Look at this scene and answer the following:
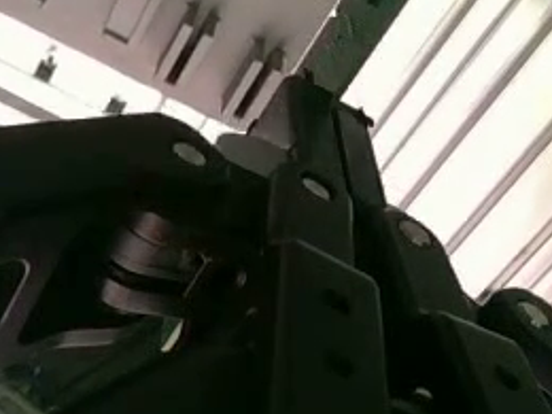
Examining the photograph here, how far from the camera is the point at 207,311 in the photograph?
0.377 feet

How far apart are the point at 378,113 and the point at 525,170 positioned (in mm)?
86

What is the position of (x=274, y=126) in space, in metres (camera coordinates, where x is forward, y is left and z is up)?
(0.157, 0.000, 0.015)

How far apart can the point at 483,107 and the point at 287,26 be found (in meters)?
0.110

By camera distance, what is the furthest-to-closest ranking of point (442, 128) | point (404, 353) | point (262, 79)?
point (442, 128) > point (262, 79) > point (404, 353)

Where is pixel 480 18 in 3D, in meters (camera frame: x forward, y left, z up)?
(0.403, -0.098, 0.091)

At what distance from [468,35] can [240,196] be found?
0.314 meters

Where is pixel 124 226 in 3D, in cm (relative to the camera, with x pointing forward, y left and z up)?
(10.9, 2.0, -0.2)

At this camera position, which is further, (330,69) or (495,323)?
(330,69)

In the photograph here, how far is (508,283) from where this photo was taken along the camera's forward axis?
49.0cm

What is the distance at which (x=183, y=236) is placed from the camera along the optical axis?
4.35 inches

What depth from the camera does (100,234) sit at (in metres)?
0.107

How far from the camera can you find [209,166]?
0.117m

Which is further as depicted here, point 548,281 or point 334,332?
point 548,281

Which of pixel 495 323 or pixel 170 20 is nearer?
pixel 495 323

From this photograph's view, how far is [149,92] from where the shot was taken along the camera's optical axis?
0.429 metres

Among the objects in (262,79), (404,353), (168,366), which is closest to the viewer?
(168,366)

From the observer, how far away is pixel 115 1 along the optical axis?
392 millimetres

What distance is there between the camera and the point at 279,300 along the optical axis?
9.0cm

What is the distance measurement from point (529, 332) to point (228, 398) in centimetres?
5.4

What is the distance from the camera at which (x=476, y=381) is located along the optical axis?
9.3 centimetres

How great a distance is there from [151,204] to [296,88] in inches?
2.49
